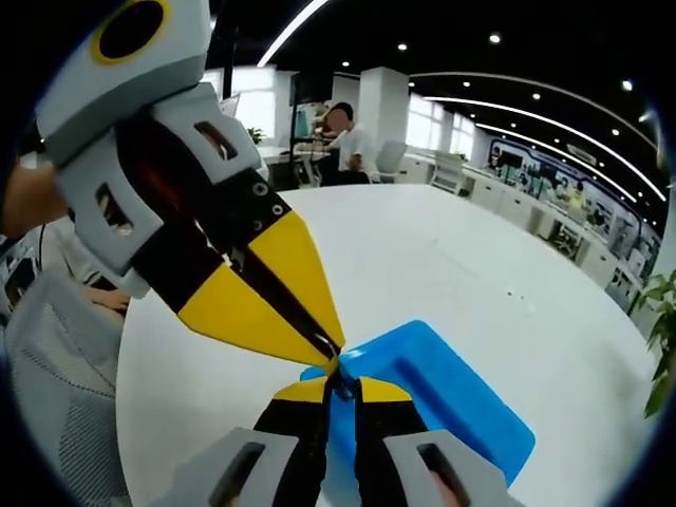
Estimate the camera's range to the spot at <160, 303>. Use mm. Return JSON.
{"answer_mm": 239}
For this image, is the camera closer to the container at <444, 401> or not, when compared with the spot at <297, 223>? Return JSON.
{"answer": false}
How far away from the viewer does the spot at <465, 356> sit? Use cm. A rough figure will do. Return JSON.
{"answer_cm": 22}
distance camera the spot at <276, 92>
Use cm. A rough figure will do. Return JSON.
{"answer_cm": 271}
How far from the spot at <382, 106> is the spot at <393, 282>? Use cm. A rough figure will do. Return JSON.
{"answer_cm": 335}
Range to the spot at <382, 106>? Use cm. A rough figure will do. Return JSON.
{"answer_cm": 261}
